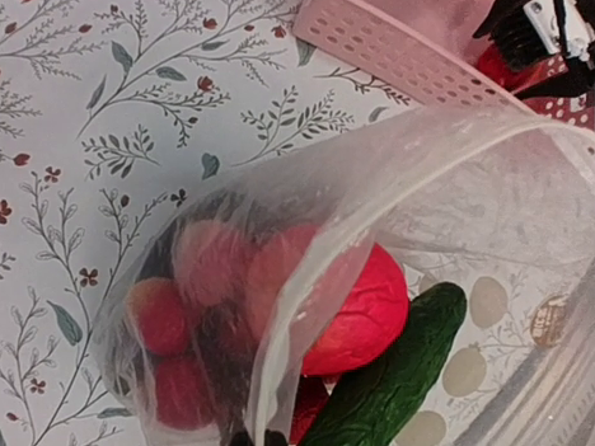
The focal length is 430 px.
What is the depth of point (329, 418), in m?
0.16
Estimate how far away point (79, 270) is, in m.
0.28
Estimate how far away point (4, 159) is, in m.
0.27
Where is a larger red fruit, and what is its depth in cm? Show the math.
Location: (369, 323)
Endpoints: (335, 372), (400, 269)
Span in pixels = sqrt((400 - 335)^2 + (372 - 269)^2) = 122 px
Real span ≈ 4.9 cm
Distance = focal length * real span / span in pixels = 430 * 4.9 / 122 = 17.3 cm
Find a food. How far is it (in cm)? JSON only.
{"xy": [375, 399], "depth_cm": 15.9}
